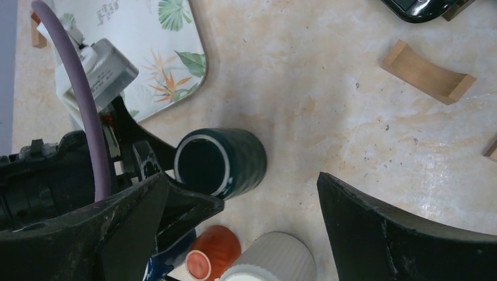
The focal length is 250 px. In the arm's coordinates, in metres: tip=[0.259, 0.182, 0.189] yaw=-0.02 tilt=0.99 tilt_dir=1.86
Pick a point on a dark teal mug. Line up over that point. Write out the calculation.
Dark teal mug: pixel (220, 158)
Where the gripper would land: (304, 166)
Error right in the picture ≈ -0.068 m
Error up in the picture ≈ 0.010 m
Picture right, in the arm's axes = (cos(yaw), sin(yaw)) = (cos(-0.02), sin(-0.02)) = (1.000, -0.020)
Picture up, in the arm's axes = (-sin(yaw), cos(yaw)) = (0.020, 1.000)
Move = error right * picture right + error up * picture up = -0.068 * (1.000, -0.020) + 0.010 * (0.020, 1.000) = (-0.068, 0.011) m
Target = tip + move = (0.259, 0.182) + (-0.068, 0.011) = (0.191, 0.193) m
Length of the move = sqrt((-0.068)^2 + 0.011^2) = 0.069 m
Lined up already (within 0.02 m)? 0.069 >= 0.02, so no
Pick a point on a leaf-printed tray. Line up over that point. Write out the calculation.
Leaf-printed tray: pixel (149, 27)
Where the gripper would land: (304, 166)
Error right in the picture ≈ -0.238 m
Error up in the picture ≈ 0.215 m
Picture right, in the arm's axes = (cos(yaw), sin(yaw)) = (cos(-0.02), sin(-0.02)) = (1.000, -0.020)
Picture up, in the arm's axes = (-sin(yaw), cos(yaw)) = (0.020, 1.000)
Move = error right * picture right + error up * picture up = -0.238 * (1.000, -0.020) + 0.215 * (0.020, 1.000) = (-0.234, 0.220) m
Target = tip + move = (0.259, 0.182) + (-0.234, 0.220) = (0.025, 0.402) m
Length of the move = sqrt((-0.234)^2 + 0.220^2) = 0.321 m
Lined up already (within 0.02 m)? 0.321 >= 0.02, so no
